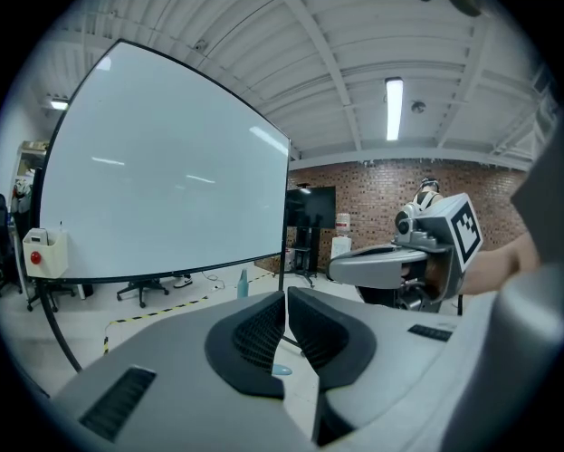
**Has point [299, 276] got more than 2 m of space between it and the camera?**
Yep.

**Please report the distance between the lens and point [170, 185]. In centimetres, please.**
~40.1 cm.

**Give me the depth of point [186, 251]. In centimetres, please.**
~46.7 cm.

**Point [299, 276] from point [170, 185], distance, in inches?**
~103.5 in.

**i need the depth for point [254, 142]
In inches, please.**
~27.6 in.

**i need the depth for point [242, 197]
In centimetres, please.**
~67.4 cm.

